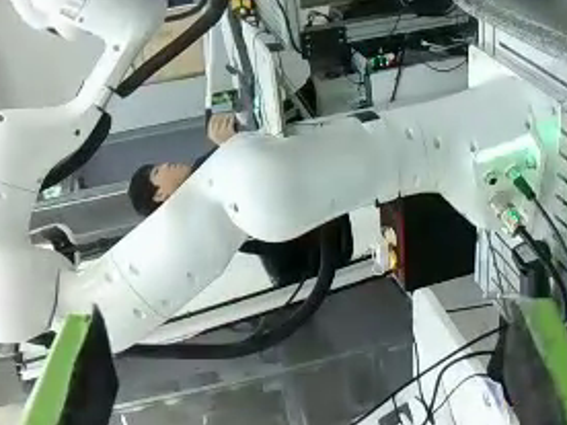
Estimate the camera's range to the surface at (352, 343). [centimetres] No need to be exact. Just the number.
390
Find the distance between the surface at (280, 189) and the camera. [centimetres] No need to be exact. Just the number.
80
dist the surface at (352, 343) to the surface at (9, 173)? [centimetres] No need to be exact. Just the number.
323
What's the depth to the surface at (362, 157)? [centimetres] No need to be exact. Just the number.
83
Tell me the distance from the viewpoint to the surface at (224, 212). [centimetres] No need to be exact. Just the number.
82
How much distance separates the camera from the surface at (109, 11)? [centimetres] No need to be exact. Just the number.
79
